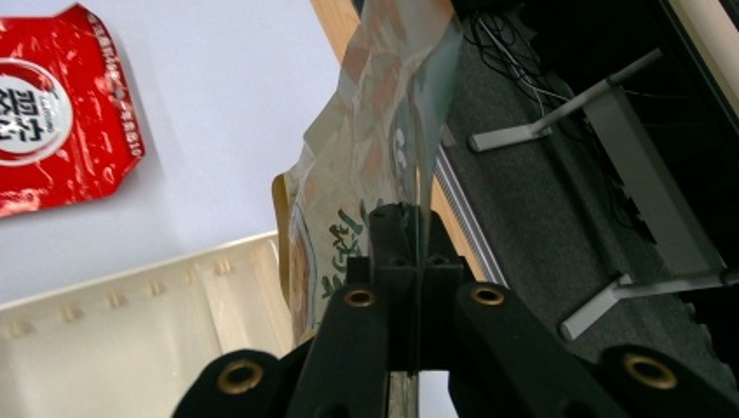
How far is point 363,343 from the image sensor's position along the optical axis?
0.198 ft

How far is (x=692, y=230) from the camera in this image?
1302 mm

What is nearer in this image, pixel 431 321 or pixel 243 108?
pixel 431 321

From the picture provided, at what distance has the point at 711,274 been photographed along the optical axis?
126.0 cm

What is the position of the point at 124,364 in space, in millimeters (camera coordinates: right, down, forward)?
(-166, 105, 255)

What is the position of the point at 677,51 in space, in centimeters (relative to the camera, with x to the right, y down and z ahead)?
(66.3, -34.2, 80.7)

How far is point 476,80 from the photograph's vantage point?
1630 mm

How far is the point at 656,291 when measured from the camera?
138.1cm

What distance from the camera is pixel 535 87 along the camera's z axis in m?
1.79

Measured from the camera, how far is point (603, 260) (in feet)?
5.36

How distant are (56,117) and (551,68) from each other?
6.846 feet

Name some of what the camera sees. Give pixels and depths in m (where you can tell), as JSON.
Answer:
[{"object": "tray", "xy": [131, 340], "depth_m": 0.261}, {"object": "packet", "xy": [370, 157]}]

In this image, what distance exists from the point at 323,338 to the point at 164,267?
0.734 ft

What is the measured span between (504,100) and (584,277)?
0.83 m

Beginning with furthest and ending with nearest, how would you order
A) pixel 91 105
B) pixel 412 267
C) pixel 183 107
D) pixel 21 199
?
pixel 183 107 > pixel 91 105 > pixel 21 199 > pixel 412 267

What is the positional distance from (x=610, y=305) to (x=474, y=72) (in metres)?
1.11

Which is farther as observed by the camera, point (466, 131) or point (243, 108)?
point (466, 131)

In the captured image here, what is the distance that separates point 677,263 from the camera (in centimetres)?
136.7
